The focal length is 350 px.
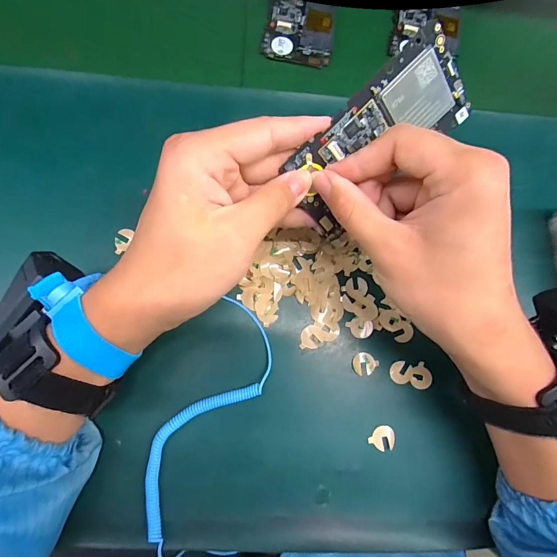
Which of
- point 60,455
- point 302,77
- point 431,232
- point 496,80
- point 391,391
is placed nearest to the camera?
point 431,232

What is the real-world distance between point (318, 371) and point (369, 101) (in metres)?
0.190

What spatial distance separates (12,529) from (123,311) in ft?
0.422

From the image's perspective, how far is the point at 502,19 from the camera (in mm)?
456

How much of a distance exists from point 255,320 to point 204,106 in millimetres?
196

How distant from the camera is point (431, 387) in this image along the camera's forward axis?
0.275m

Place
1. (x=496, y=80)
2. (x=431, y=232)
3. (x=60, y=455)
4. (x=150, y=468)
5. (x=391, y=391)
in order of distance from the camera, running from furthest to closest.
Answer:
(x=496, y=80) → (x=391, y=391) → (x=150, y=468) → (x=60, y=455) → (x=431, y=232)

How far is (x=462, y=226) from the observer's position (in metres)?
0.170

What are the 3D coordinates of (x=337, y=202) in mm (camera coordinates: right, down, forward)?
(35, -44, 207)

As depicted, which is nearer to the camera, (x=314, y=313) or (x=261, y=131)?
(x=261, y=131)

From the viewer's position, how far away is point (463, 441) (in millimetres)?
268

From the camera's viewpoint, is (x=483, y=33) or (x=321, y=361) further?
(x=483, y=33)

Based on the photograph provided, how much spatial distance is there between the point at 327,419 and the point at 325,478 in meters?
0.040

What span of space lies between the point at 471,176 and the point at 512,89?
0.370m

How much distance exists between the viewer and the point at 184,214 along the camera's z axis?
0.177 m

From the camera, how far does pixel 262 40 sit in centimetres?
33.6

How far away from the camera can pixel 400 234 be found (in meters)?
0.190

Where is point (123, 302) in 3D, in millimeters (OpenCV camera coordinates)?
(-81, 12, 185)

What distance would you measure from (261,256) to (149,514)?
0.196 m

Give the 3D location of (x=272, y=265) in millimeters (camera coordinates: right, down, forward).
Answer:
(-5, -10, 280)

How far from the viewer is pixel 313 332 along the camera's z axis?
276 mm

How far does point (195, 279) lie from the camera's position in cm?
18.2

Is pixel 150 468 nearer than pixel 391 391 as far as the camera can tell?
Yes
